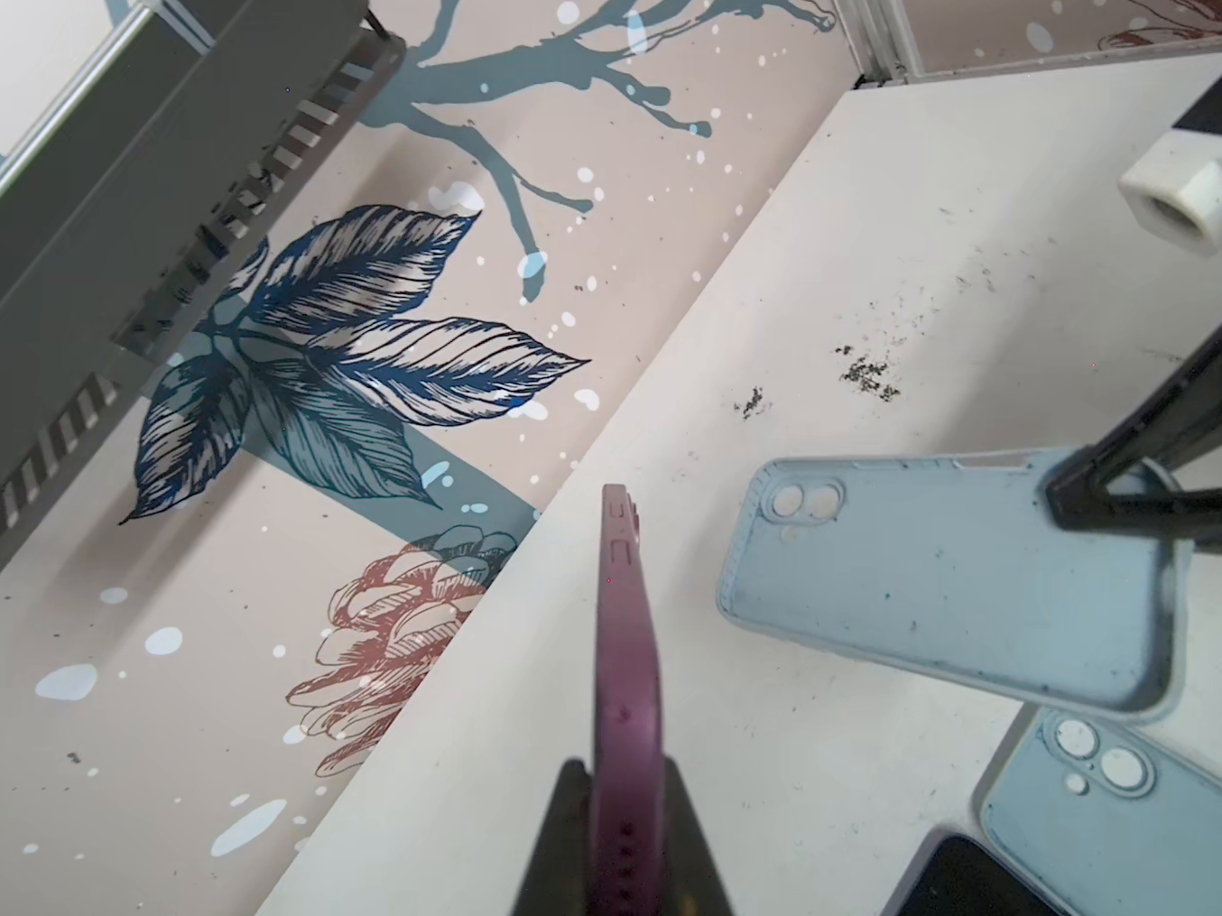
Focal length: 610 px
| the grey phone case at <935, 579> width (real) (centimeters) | 8 |
